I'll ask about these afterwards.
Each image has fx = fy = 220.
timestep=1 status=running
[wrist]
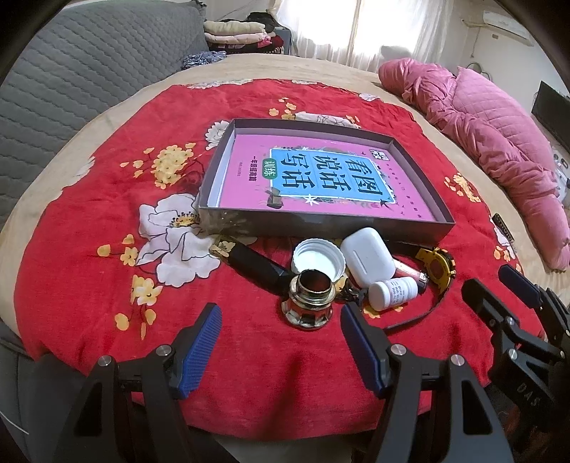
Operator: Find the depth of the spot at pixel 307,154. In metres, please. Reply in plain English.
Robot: About 0.312 meters.
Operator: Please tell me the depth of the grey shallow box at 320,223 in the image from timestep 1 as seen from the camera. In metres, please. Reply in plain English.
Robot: Its depth is about 0.208 meters.
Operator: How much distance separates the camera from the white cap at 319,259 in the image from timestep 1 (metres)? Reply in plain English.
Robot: 0.209 meters, roughly.
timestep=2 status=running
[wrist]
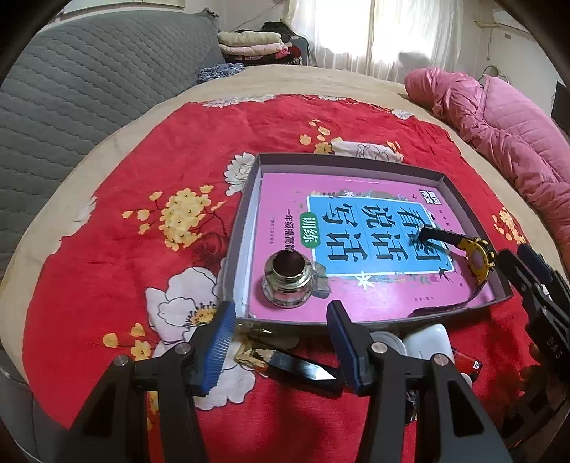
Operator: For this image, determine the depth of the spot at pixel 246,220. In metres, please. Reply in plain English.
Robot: 0.218 meters.
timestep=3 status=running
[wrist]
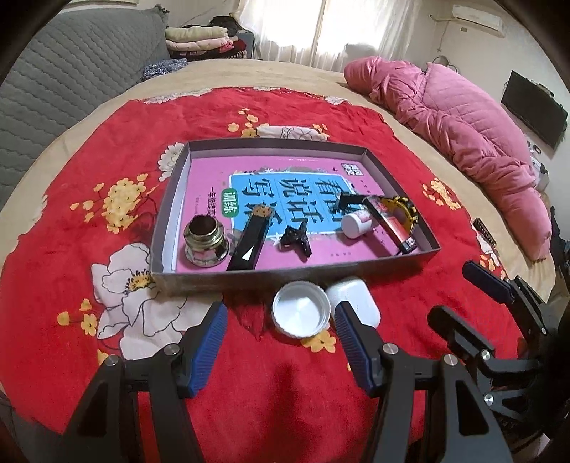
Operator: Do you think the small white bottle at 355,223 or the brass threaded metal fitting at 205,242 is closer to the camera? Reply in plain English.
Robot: The brass threaded metal fitting is closer.
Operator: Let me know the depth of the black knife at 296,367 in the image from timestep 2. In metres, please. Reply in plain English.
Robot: Roughly 0.142 meters from the viewpoint.
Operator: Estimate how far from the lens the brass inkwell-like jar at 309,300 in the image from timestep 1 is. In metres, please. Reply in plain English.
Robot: It's about 0.155 meters away.
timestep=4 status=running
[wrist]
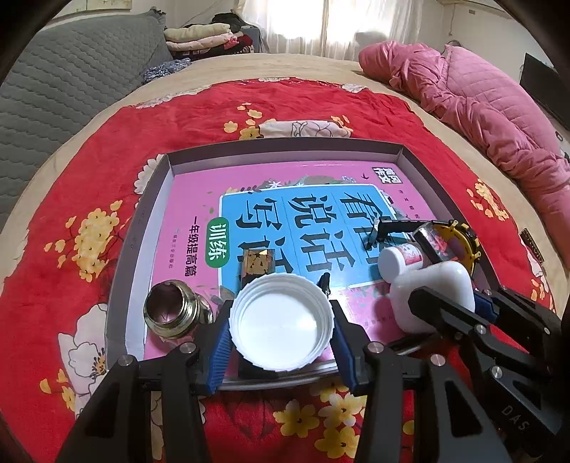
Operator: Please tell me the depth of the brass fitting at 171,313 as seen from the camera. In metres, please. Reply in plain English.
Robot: 0.105 meters from the camera.
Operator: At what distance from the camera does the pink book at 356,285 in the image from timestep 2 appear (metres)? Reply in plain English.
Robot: The camera is 0.188 meters from the pink book at 356,285 in the image from timestep 2.
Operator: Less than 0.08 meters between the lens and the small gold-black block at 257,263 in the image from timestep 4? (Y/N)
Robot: N
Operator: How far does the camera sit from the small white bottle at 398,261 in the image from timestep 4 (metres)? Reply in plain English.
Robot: 0.135 meters, roughly.
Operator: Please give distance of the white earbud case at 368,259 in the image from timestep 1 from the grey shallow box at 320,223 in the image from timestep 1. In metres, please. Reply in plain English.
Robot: Around 0.059 meters.
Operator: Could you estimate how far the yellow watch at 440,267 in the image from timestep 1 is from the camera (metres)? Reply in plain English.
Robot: Close to 0.200 meters.
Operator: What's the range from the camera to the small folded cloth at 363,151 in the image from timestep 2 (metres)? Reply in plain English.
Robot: Roughly 0.328 meters from the viewpoint.
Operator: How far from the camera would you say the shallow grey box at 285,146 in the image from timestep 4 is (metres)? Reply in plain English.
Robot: 0.231 meters or so.
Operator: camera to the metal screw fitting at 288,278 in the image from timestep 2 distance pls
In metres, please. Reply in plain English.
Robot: Roughly 0.157 meters.
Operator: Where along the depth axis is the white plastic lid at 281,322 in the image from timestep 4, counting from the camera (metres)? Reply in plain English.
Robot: That's 0.104 meters.
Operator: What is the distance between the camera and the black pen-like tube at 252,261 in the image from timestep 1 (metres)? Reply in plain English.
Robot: Close to 0.192 meters.
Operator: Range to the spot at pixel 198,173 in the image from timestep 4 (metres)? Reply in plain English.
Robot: Maybe 0.226 meters.
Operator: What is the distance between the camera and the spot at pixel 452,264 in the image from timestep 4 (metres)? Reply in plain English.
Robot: I'd say 0.100 meters.
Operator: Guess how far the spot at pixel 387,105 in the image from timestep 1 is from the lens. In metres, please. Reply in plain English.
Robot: Roughly 0.531 meters from the viewpoint.
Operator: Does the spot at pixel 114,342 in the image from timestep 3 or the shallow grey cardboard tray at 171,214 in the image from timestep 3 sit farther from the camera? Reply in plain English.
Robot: It would be the shallow grey cardboard tray at 171,214 in the image from timestep 3.
